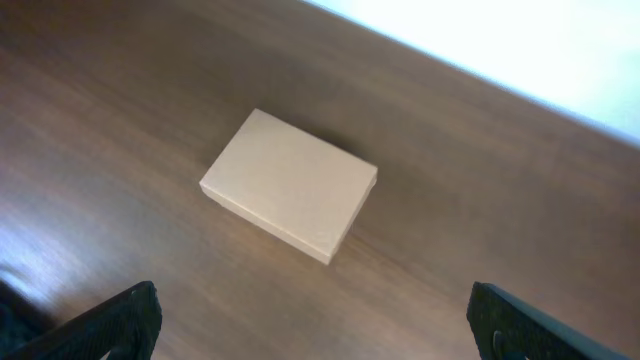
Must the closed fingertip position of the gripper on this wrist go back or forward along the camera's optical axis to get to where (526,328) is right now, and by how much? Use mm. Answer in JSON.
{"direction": "back", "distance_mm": 24}

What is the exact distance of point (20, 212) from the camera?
516 millimetres

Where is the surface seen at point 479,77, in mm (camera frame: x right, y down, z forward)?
(315, -197, 626)

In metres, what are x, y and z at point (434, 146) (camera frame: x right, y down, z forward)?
(0.205, -0.057, 0.566)

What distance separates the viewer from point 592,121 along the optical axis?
579mm

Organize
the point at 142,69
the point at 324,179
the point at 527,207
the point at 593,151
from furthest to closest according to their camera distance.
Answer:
the point at 142,69 → the point at 593,151 → the point at 527,207 → the point at 324,179

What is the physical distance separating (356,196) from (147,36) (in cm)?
56.6

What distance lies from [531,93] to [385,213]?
1.212 feet

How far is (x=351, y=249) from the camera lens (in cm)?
49.6

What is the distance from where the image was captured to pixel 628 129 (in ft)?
1.830

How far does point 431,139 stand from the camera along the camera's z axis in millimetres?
573

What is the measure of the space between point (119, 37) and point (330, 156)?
1.792 feet

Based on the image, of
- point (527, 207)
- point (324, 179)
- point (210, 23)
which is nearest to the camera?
point (324, 179)

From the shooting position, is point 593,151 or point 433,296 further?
point 593,151

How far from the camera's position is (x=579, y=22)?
47.0 cm

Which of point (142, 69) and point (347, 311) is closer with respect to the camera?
point (347, 311)

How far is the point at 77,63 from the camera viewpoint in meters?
0.636

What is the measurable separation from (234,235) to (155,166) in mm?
188

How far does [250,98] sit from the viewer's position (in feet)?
1.985

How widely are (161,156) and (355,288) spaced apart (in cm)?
38.9

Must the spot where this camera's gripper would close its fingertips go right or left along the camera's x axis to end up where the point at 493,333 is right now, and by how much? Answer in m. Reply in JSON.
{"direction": "right", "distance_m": 0.046}

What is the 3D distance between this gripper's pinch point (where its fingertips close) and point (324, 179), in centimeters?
33.8

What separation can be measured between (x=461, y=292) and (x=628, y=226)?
0.301 metres

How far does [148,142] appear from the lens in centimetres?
56.8

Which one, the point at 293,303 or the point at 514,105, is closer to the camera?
the point at 293,303

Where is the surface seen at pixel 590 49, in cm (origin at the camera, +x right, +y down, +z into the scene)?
(41.7, -19.8, 49.1)

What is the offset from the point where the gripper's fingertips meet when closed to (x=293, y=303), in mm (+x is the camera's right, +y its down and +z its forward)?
(-34, 144, 371)
